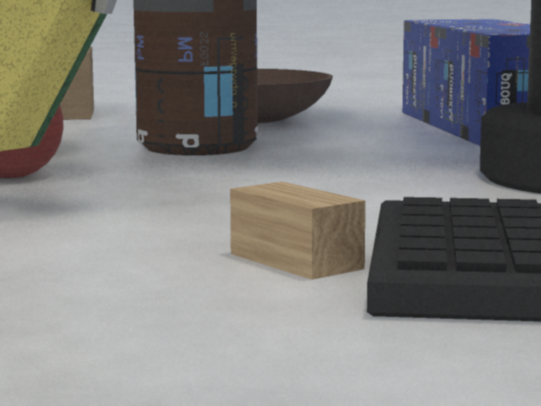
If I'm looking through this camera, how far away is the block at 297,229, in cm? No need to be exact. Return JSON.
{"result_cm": 45}

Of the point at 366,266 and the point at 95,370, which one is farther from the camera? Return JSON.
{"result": "point at 366,266"}

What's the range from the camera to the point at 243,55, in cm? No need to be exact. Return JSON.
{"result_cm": 73}

